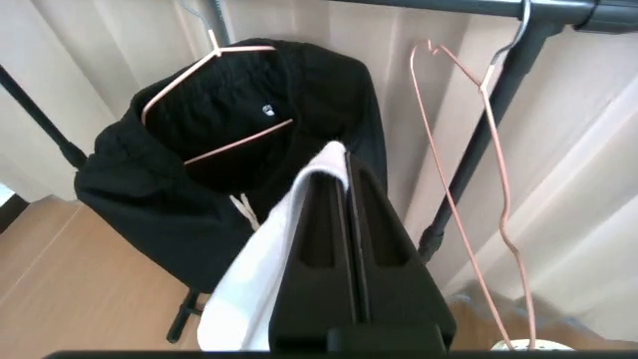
**Question:** Is the spot at [484, 310] set back farther from the camera than the spot at [40, 219]? Return a boolean.
**Answer:** false

**Question:** Estimate depth: the spot at [147, 123]. (Unit: mm)
**Answer:** 384

**Question:** Pick the farther one: the spot at [525, 186] or the spot at [469, 305].
**Answer:** spot at [469, 305]

